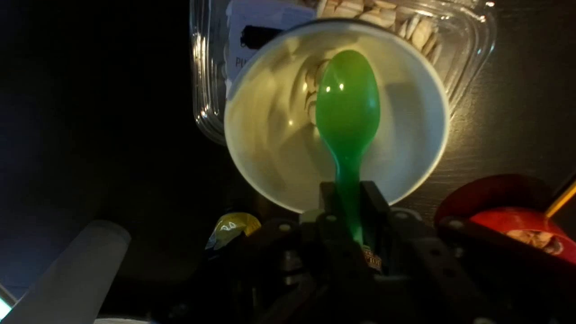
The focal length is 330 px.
Which is the more faraway one, the surface at (295, 52) or the surface at (59, 305)?
[A] the surface at (59, 305)
[B] the surface at (295, 52)
Answer:
A
Report the depth value at the surface at (297, 179).
[A] 14.2 centimeters
[B] 21.3 centimeters
[C] 32.0 centimeters
[D] 9.4 centimeters
Answer:
B
Say how much deeper the surface at (221, 54) sits than the surface at (344, 34).
[A] 3.5 centimeters
[B] 6.9 centimeters
Answer:
B
Say the depth of the surface at (84, 214).
[A] 45.7 centimeters
[B] 84.4 centimeters
Answer:
A
